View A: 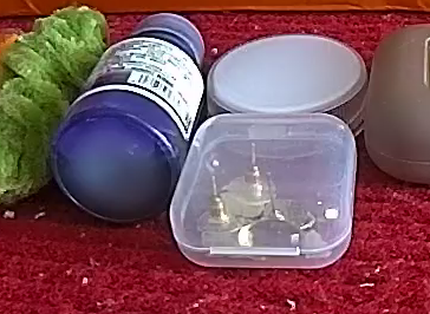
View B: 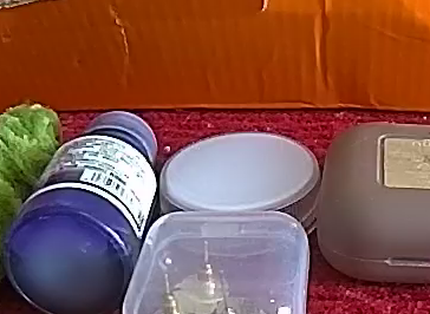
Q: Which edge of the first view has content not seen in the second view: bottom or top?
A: bottom
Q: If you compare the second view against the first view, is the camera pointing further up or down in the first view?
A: down
